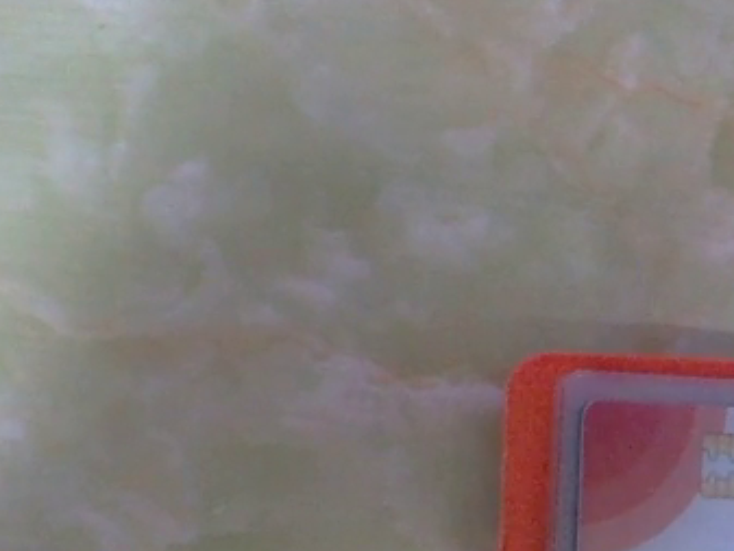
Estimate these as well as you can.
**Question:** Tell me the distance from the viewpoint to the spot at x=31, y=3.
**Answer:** Along the camera's viewing axis, the spot at x=31, y=3 is 16.5 cm out.

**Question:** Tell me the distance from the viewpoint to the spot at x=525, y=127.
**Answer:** Along the camera's viewing axis, the spot at x=525, y=127 is 16.8 cm out.

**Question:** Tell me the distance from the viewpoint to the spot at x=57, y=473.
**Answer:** Along the camera's viewing axis, the spot at x=57, y=473 is 15.4 cm out.

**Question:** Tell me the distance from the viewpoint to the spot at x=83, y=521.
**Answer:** Along the camera's viewing axis, the spot at x=83, y=521 is 15.3 cm out.

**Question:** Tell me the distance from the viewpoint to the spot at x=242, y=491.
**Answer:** Along the camera's viewing axis, the spot at x=242, y=491 is 15.5 cm out.

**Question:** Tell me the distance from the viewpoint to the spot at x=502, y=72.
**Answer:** Along the camera's viewing axis, the spot at x=502, y=72 is 16.9 cm out.

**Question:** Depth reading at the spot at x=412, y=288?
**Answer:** Along the camera's viewing axis, the spot at x=412, y=288 is 16.2 cm out.

